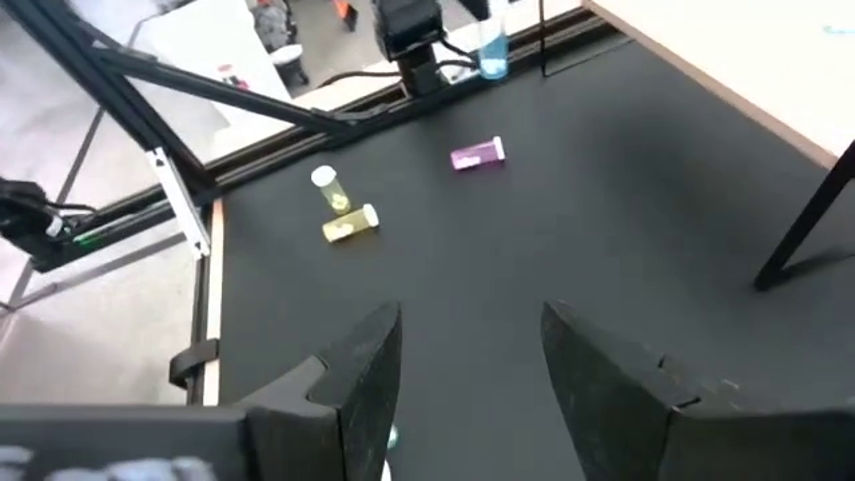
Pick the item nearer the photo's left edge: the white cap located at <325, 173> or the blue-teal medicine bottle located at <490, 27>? the white cap
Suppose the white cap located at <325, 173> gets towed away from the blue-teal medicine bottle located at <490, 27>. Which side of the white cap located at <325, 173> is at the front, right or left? left
